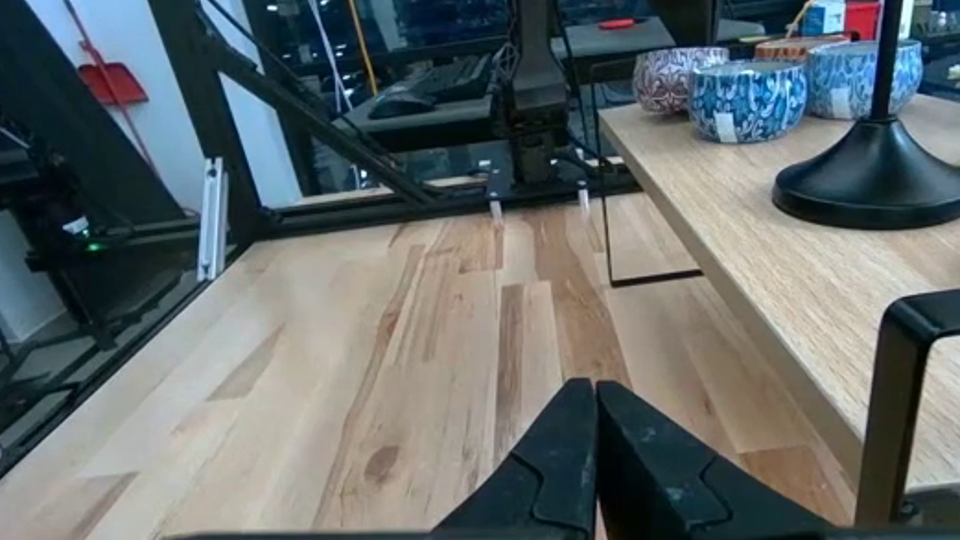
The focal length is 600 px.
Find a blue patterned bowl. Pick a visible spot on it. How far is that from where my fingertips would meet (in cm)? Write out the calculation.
Where the fingertips would meet: pixel (604, 402), depth ≈ 10.9 cm
Blue patterned bowl: pixel (749, 94), depth ≈ 31.1 cm
Forward = object depth - fingertip depth = 31.1 - 10.9 = 20.2 cm
Right of the fingertips ≈ 9.5 cm
Down from the fingertips ≈ -12.6 cm
Straight-line distance = √(forward² + right² + down²) = √(20.2² + 9.5² + (-12.6)²) = 25.6 cm
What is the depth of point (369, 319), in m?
0.514
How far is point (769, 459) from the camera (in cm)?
31.3
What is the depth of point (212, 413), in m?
0.414
